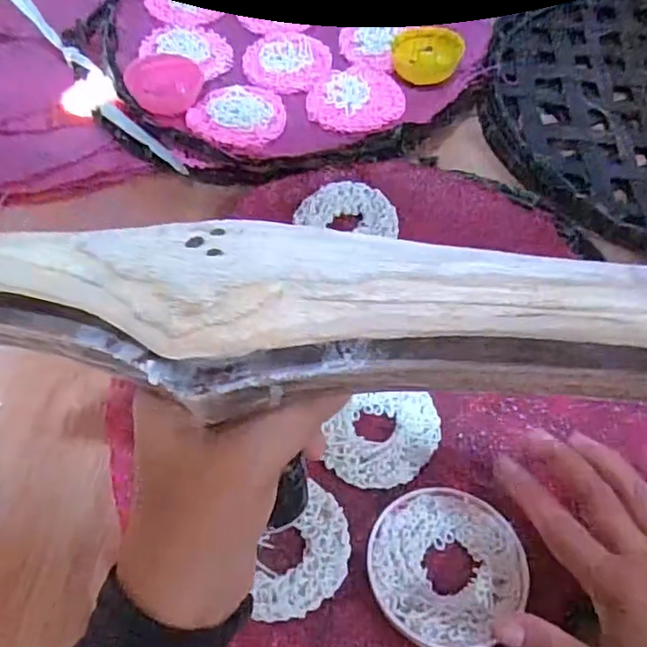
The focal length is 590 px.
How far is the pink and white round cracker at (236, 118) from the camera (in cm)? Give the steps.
Edge pixels: (185, 118), (287, 118)
True size ≈ 8.4 cm
Apparent size = 287 − 185 = 102 px
Distance from the camera = focal length × true size ÷ apparent size = 590 × 8.4 ÷ 102 = 48.6 cm
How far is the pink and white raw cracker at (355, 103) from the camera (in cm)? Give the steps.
Edge pixels: (305, 99), (405, 99)
True size ≈ 8.4 cm
Apparent size = 405 − 305 = 100 px
Distance from the camera = focal length × true size ÷ apparent size = 590 × 8.4 ÷ 100 = 49.6 cm
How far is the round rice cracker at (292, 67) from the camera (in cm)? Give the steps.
Edge pixels: (241, 63), (332, 63)
True size ≈ 8.1 cm
Apparent size = 332 − 241 = 91 px
Distance from the camera = focal length × true size ÷ apparent size = 590 × 8.1 ÷ 91 = 52.5 cm
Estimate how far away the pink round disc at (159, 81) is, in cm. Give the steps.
Edge pixels: (123, 81), (205, 81)
True size ≈ 6.8 cm
Apparent size = 205 − 123 = 82 px
Distance from the camera = focal length × true size ÷ apparent size = 590 × 6.8 ÷ 82 = 48.9 cm
